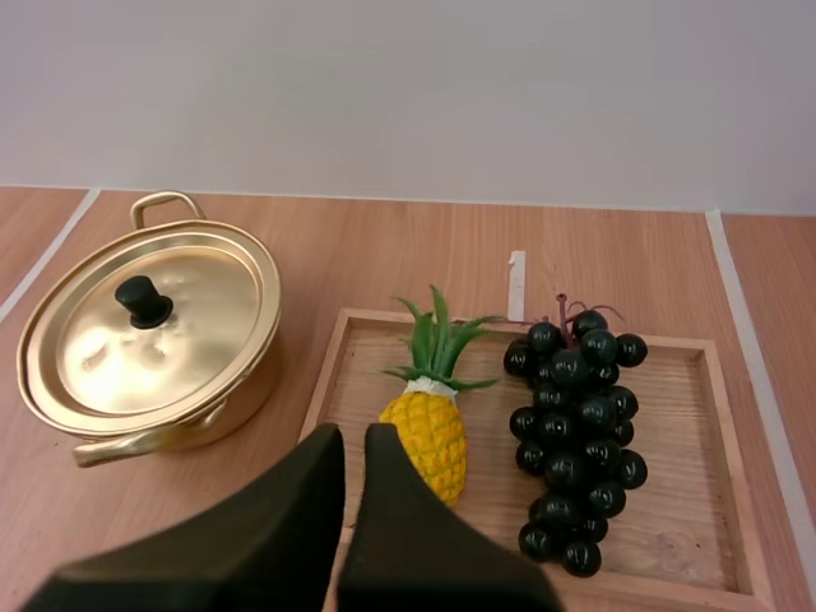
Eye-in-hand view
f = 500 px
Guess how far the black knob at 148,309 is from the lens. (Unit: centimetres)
30.4 cm
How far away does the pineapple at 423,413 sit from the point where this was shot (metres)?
0.271 m
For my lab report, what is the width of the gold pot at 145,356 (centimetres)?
16.2 cm
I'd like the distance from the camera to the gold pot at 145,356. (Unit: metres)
0.300 m
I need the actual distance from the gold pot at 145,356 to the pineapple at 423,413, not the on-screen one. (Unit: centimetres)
17.4 cm
